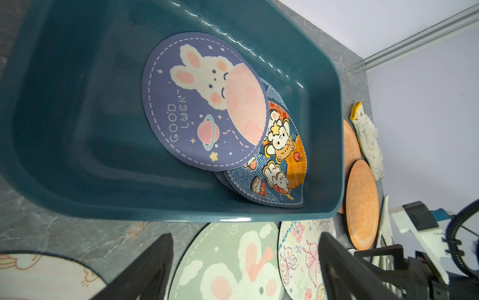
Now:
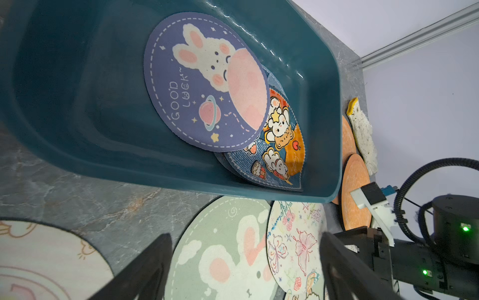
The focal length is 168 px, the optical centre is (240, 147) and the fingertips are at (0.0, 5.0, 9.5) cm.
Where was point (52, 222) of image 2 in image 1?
[56, 252]
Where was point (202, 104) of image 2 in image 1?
[200, 124]
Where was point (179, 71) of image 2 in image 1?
[176, 93]
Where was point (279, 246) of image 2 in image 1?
[289, 258]
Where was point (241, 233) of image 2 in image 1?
[243, 250]
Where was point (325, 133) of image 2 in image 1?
[326, 144]
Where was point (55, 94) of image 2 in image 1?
[55, 130]
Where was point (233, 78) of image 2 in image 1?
[231, 95]
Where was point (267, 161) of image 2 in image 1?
[267, 175]
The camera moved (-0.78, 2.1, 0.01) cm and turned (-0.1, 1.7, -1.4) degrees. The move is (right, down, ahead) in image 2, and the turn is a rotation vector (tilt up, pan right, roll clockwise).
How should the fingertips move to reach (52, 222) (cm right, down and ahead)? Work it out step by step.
In image 1: (56, 252)
Lens distortion: small
With the camera's turn undone = (56, 252) rotated by (0.1, -1.7, 1.4) degrees = (42, 250)
Shift in y = 250 - 222 = 28 px
Pixels from centre = 250 - 147 = 103 px
Depth = (focal length * move down - pixels from centre * move ahead) / shift = (168 * 2.1 - 103 * 0.01) / 28 = (352.8 - 1.03) / 28 = 351.77 / 28 = 12.6 cm
Right of the camera ~ -14.2 cm
Down from the camera ~ 5.3 cm
Offset = (right, down, depth) - fingertips = (-14.2, 5.3, 12.6) - (0.0, 5.0, 9.5) = (-14.2, 0.3, 3.1) cm
Would the fingertips close on that exact spot? no
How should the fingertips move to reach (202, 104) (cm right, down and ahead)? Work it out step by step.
In image 1: (200, 124)
Lens distortion: small
With the camera's turn undone = (200, 124) rotated by (0.1, -1.7, 1.4) degrees = (195, 122)
Shift in y = 122 - 104 = 18 px
Pixels from centre = 122 - 147 = -25 px
Depth = (focal length * move down - pixels from centre * move ahead) / shift = (168 * 2.1 - (-25) * 0.01) / 18 = (352.8 - (-0.25)) / 18 = 353.05 / 18 = 19.6 cm
Right of the camera ~ -4.5 cm
Down from the camera ~ -4.8 cm
Offset = (right, down, depth) - fingertips = (-4.5, -4.8, 19.6) - (0.0, 5.0, 9.5) = (-4.5, -9.8, 10.1) cm
Would the fingertips close on that exact spot? no
